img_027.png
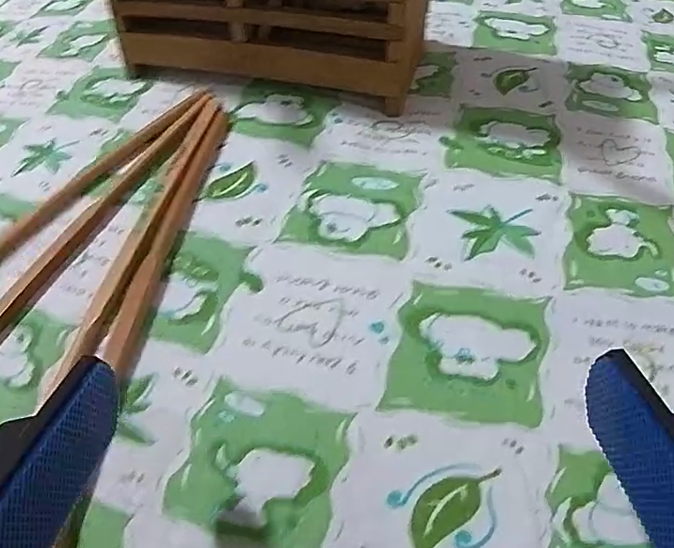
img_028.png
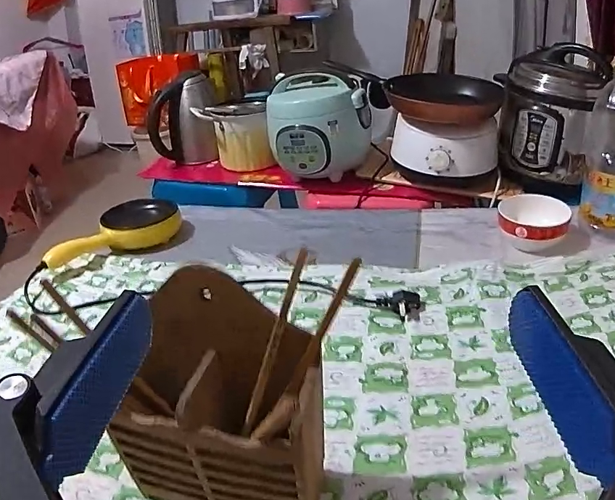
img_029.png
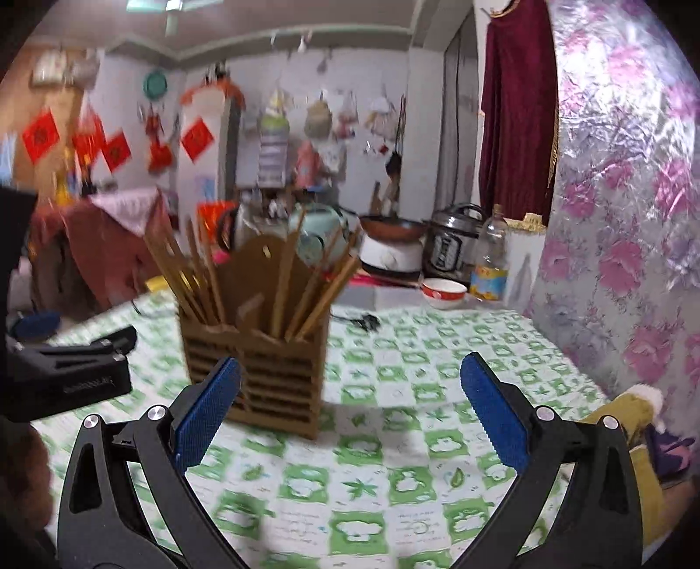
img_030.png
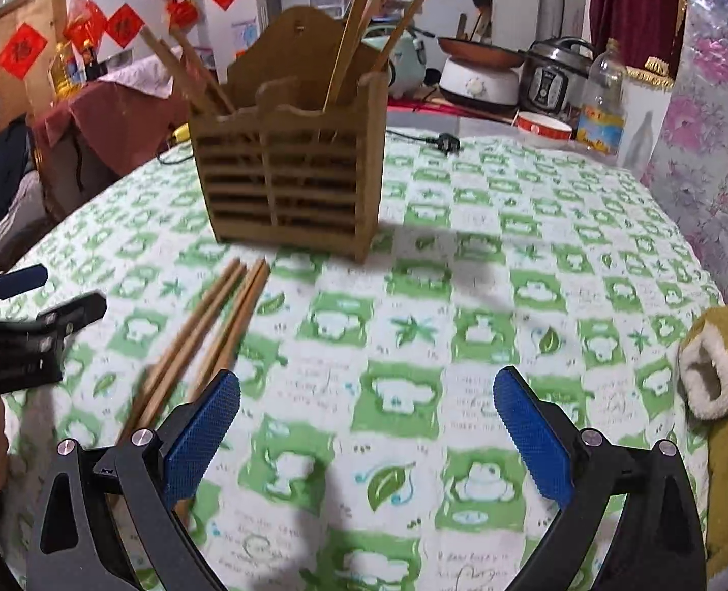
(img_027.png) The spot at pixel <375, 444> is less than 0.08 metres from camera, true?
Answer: no
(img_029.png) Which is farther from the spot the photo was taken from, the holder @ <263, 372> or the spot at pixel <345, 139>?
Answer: spot at pixel <345, 139>
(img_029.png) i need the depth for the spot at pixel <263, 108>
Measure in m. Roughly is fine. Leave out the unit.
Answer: 2.14
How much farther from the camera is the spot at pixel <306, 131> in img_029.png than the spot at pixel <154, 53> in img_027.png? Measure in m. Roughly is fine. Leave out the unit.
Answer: 1.94
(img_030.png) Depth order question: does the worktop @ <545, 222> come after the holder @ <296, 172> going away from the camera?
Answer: yes
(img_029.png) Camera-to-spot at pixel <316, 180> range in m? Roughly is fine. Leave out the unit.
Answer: 2.09
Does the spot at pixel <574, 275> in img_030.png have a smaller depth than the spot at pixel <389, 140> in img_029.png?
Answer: yes
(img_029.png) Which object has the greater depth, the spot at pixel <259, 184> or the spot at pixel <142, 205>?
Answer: spot at pixel <259, 184>
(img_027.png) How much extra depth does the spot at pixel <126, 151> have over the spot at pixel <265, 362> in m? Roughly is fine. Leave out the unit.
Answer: 0.06
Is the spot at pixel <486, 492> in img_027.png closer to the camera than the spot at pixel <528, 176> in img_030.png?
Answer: yes
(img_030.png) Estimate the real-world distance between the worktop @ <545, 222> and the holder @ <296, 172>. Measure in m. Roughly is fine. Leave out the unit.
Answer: 0.25
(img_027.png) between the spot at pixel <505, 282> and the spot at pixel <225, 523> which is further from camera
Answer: spot at pixel <505, 282>
